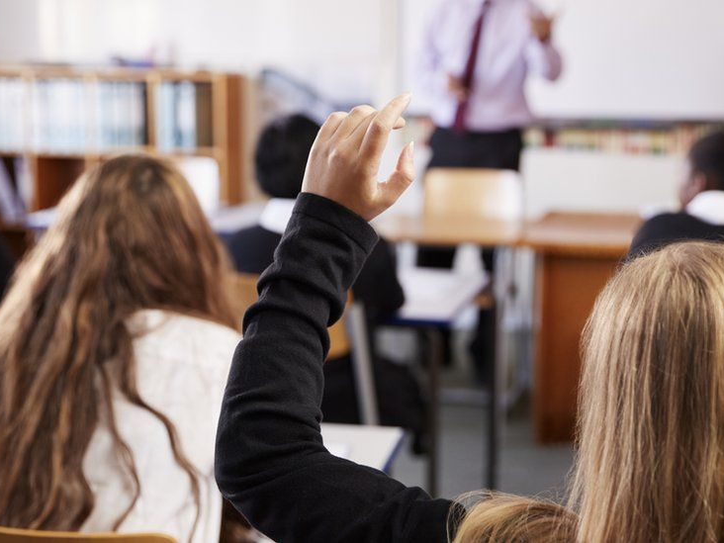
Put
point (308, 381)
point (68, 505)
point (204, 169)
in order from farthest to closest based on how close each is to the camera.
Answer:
point (204, 169) > point (68, 505) > point (308, 381)

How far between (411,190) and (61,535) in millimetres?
4798

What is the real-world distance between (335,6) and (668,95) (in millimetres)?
1801

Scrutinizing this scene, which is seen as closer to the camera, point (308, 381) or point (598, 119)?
point (308, 381)

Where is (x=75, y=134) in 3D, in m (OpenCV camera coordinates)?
(-1.51, -0.72, 5.49)

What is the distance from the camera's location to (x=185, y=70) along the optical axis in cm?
561

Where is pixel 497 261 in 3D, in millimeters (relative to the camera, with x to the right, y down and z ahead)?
(595, -44, 4598)

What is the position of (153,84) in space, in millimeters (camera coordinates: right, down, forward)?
(-1073, -964, 5375)

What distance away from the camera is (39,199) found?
18.5 feet

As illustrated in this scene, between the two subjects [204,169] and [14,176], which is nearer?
[204,169]

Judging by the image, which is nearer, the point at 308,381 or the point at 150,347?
the point at 308,381

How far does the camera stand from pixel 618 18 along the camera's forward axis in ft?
17.4

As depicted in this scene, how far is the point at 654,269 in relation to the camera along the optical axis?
2.28ft

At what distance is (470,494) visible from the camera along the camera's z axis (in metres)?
0.84

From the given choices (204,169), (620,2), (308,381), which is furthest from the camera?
(620,2)

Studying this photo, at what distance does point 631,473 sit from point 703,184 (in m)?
2.29

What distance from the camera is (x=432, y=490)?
3.02 metres

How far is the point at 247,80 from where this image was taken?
18.7ft

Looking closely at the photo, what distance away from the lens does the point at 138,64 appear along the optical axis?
18.4 feet

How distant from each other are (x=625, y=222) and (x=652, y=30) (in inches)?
64.6

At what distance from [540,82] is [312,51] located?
1238 millimetres

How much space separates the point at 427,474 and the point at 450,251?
181 centimetres

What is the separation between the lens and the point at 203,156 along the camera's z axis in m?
5.52
